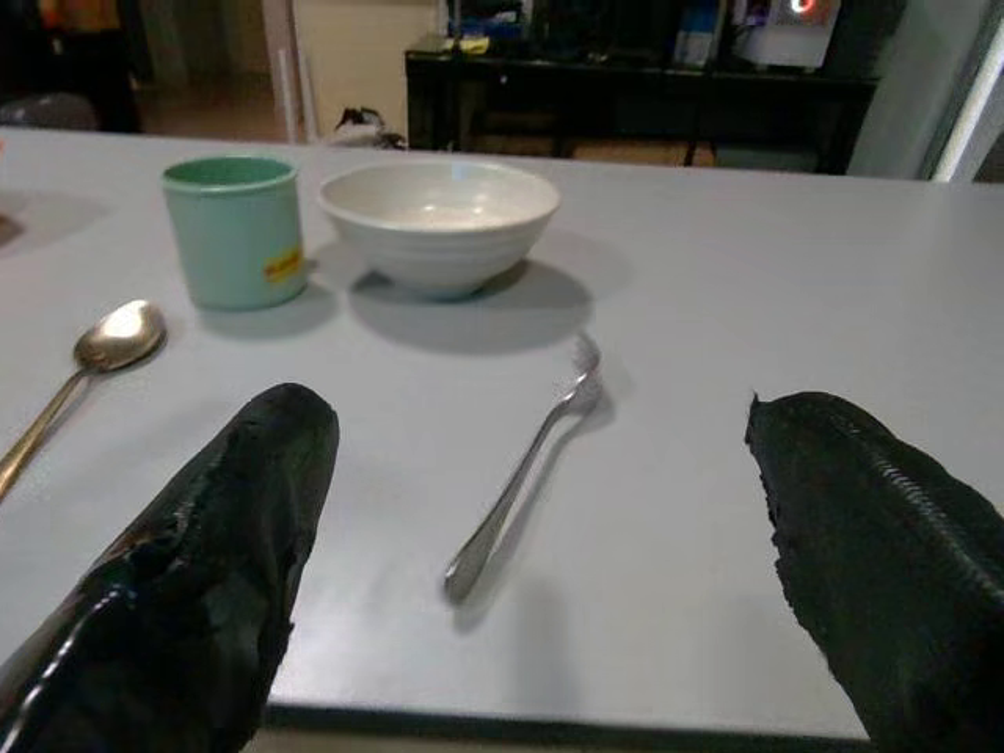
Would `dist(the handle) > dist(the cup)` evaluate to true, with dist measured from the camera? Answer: no
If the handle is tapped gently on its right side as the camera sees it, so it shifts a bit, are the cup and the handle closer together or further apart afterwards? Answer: closer together
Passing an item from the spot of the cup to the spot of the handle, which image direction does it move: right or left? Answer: right
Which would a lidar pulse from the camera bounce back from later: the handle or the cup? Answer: the cup
